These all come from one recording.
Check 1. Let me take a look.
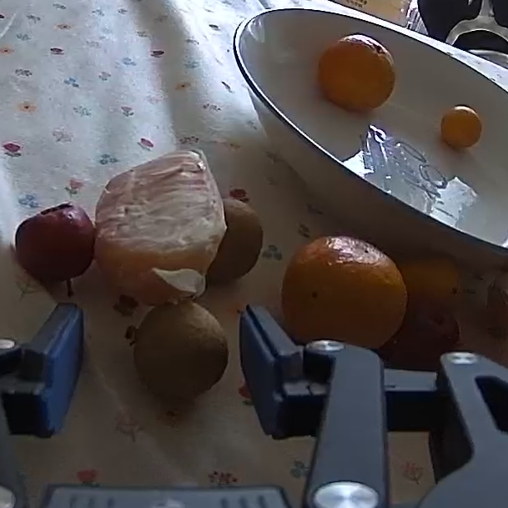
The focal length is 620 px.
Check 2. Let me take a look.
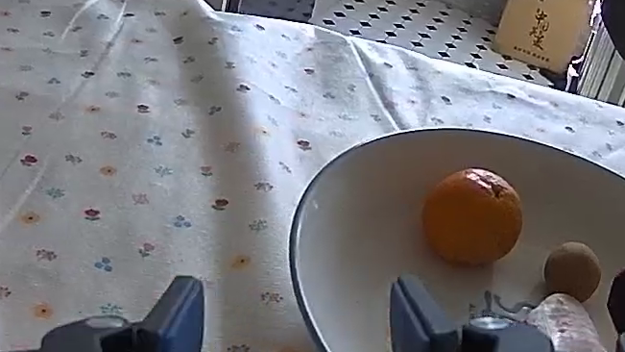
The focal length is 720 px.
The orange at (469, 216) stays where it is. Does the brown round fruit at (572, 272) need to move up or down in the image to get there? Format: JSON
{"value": "up"}
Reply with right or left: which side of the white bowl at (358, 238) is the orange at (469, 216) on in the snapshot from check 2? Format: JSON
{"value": "right"}
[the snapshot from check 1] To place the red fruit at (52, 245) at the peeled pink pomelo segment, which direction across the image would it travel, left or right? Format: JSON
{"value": "right"}
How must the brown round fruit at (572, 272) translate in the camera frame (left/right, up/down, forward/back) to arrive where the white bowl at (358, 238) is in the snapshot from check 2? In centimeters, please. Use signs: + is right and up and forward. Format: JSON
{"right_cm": -9.0, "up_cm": 1.8, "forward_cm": -0.3}
